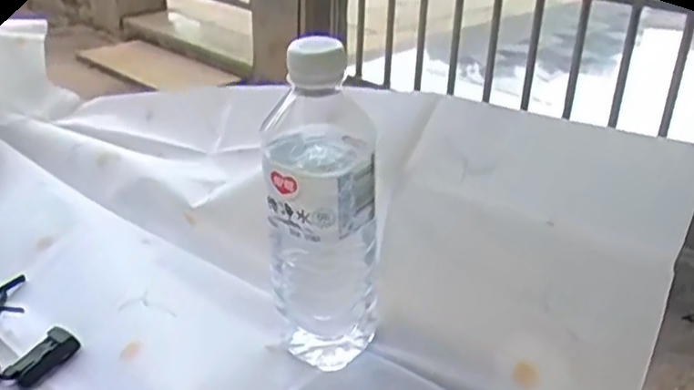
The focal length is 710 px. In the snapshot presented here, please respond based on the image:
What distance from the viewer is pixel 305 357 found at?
1.567 ft

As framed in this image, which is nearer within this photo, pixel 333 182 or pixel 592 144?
pixel 333 182

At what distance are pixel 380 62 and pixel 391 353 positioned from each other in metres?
1.776

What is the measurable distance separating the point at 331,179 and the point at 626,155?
0.184 meters

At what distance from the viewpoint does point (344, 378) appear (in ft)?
1.511

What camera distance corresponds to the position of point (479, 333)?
0.450m

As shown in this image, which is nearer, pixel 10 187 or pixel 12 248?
pixel 12 248

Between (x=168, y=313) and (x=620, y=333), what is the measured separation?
293 millimetres

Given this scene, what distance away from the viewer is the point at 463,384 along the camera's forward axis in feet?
1.452

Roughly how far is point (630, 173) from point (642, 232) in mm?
88

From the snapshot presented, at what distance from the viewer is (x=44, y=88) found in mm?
860

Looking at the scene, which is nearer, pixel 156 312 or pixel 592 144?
pixel 592 144

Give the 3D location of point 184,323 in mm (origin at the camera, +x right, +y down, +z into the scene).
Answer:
(-111, 88, 483)

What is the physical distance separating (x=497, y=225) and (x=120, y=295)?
0.888 feet

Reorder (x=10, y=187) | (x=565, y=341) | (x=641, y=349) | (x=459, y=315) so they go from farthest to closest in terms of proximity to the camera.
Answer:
(x=10, y=187) > (x=459, y=315) > (x=565, y=341) > (x=641, y=349)

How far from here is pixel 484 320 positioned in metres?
0.448

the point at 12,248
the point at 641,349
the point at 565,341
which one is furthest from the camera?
the point at 12,248

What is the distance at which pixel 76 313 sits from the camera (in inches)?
19.90

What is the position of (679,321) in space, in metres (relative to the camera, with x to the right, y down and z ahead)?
(0.646, 0.245, 1.370)

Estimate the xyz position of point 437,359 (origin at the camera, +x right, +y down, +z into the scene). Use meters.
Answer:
(0.059, 0.107, 0.458)

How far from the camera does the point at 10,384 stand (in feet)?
1.479

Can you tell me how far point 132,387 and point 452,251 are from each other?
22.0 cm

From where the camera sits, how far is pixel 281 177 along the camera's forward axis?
405mm
